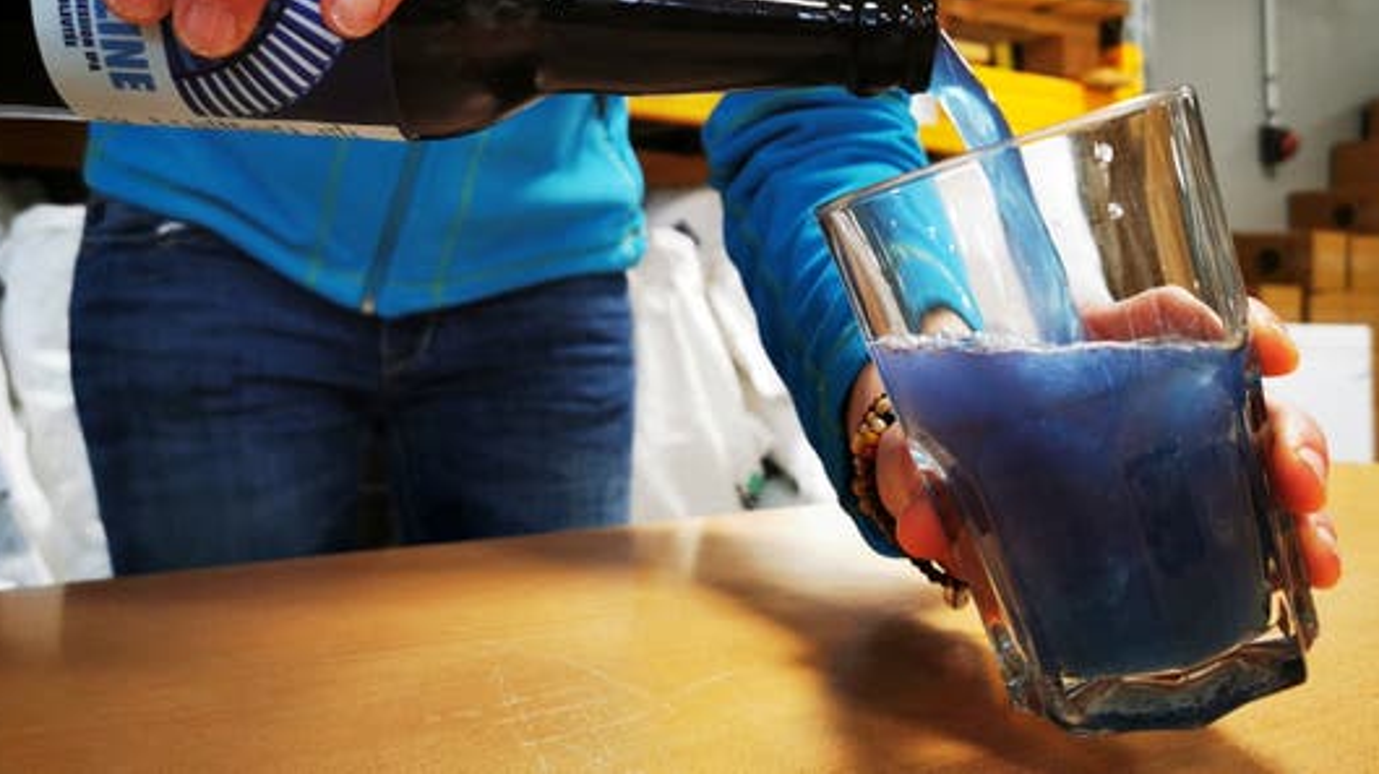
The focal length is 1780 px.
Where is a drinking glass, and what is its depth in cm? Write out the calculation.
Pixel: (1090, 413)
Edges: (1002, 142), (1190, 725)
Size in pixels = sqrt((1190 - 1002)**2 + (725 - 142)**2) = 613 px
True size ~ 12.0 cm
Distance = focal length * true size / size in pixels = 1780 * 12.0 / 613 = 34.8 cm
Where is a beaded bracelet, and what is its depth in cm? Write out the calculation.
Pixel: (871, 499)
Edges: (858, 420), (952, 605)
Size in pixels = sqrt((952 - 858)**2 + (605 - 420)**2) = 208 px
True size ~ 5.0 cm
Distance = focal length * true size / size in pixels = 1780 * 5.0 / 208 = 42.8 cm
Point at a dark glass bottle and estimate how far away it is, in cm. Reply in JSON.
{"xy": [415, 69], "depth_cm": 39.2}
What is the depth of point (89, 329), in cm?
54.6
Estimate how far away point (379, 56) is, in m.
0.378
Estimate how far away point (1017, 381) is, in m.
0.350
